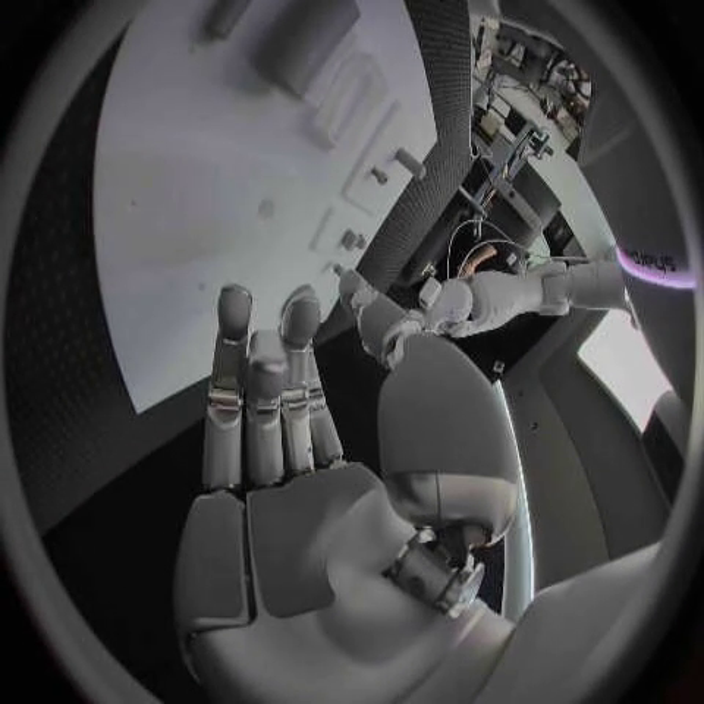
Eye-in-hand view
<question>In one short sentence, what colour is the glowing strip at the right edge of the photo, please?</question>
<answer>The glowing strip is purple.</answer>
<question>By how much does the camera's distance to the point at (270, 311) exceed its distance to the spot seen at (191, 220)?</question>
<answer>163 mm</answer>
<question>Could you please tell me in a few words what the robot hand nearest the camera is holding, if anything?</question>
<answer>Nothing, its palm is empty.</answer>
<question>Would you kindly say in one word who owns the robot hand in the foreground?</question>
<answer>Unknown</answer>
